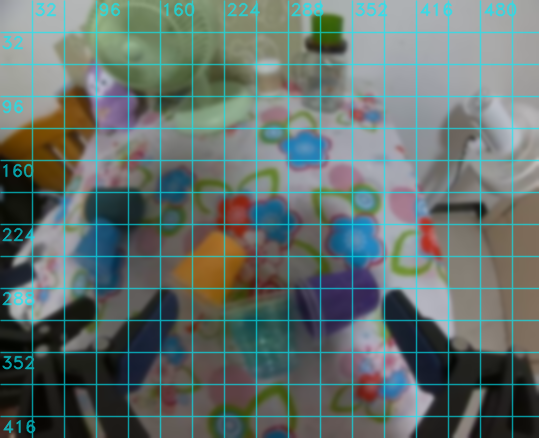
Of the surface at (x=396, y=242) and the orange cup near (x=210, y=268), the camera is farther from the surface at (x=396, y=242).
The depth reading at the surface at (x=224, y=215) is 34 centimeters.
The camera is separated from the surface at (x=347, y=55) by 44 centimeters.
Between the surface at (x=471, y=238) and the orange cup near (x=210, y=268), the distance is 138 centimeters.
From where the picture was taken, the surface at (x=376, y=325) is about 25 centimeters away.
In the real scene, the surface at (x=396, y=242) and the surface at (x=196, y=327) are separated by 28 centimeters, point to point.
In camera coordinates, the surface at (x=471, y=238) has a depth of 100 centimeters.
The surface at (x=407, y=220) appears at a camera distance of 31 centimeters.
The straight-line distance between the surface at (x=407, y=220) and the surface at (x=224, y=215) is 26 centimeters.
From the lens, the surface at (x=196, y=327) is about 27 centimeters away.
